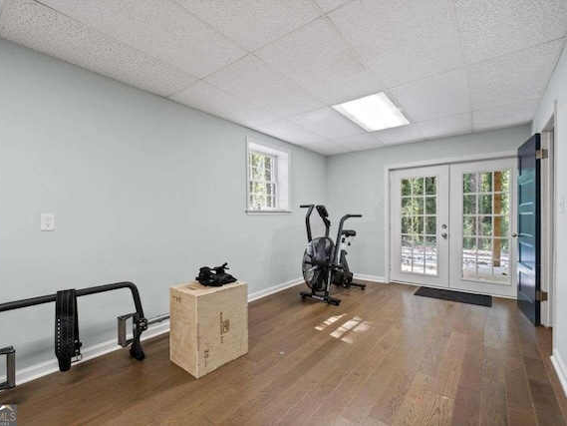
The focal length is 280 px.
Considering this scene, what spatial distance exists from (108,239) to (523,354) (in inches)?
144

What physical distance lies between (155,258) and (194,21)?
2.08 meters

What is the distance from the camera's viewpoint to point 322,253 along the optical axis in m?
4.03

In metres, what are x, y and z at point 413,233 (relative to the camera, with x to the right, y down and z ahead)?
(2.19, 0.36, 4.83)

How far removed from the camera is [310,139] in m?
4.45

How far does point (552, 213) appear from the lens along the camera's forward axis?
2914mm

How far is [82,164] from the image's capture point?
2236 millimetres

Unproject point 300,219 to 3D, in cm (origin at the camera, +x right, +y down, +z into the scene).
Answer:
(28, 12, 490)

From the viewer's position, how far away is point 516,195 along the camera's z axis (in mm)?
4001

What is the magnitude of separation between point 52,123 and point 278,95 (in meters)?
1.96

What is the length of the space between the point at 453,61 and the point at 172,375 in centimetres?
327

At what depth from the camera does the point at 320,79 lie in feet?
8.31

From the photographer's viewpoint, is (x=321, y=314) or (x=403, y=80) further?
(x=321, y=314)

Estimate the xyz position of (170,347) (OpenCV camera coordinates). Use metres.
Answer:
(-0.92, 1.10, 2.24)

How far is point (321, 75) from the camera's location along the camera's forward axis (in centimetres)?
246

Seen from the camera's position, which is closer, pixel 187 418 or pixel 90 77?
pixel 187 418

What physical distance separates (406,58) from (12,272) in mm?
3318

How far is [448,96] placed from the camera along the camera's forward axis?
117 inches

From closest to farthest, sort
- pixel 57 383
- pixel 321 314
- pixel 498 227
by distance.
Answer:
pixel 57 383 → pixel 321 314 → pixel 498 227

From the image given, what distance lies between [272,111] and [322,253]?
205cm

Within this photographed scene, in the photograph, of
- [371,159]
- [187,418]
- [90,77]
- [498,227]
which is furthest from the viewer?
[371,159]

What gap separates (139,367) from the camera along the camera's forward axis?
7.03ft

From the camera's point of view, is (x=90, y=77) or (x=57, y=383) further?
(x=90, y=77)
